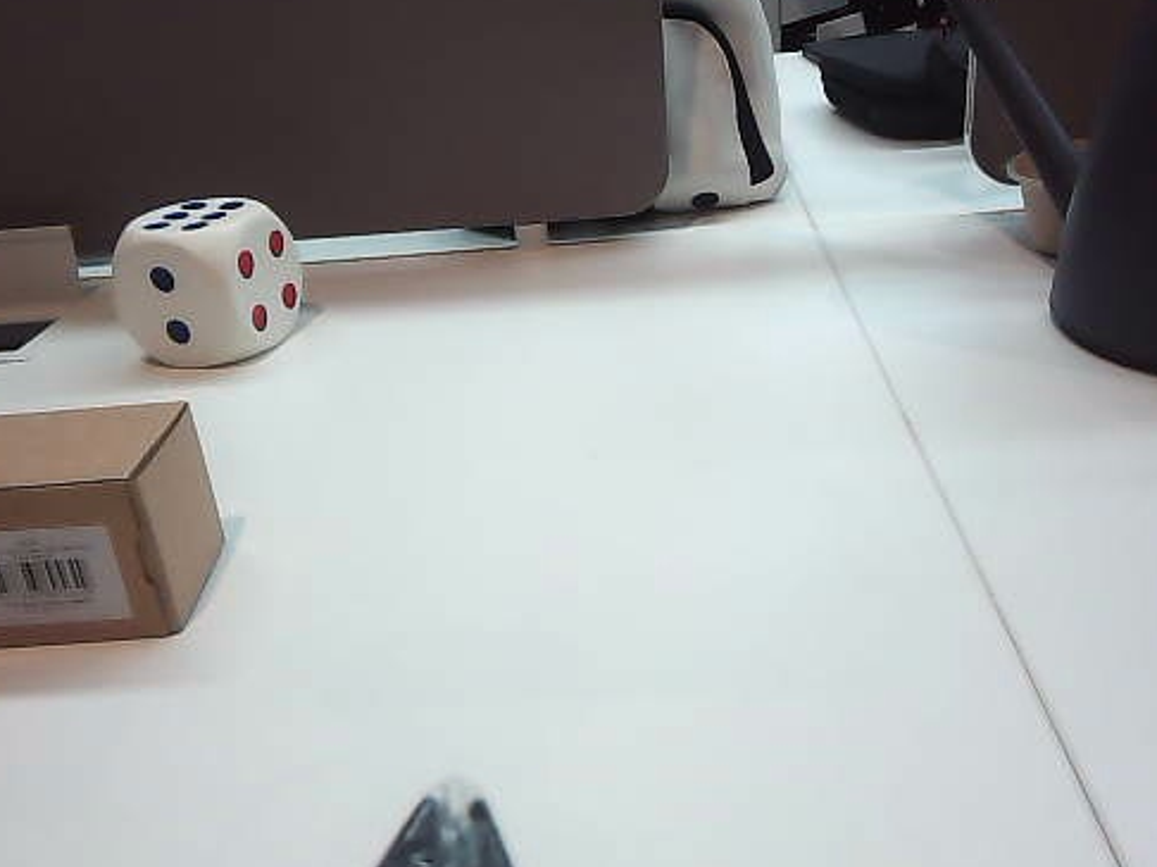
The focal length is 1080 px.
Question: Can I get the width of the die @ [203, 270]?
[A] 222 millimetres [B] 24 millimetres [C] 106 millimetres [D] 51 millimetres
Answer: C

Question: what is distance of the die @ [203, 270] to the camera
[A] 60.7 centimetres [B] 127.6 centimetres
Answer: A

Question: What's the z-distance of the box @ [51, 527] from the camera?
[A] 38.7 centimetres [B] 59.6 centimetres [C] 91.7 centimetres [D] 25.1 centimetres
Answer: A

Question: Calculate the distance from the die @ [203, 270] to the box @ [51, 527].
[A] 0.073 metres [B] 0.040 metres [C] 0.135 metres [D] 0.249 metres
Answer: D

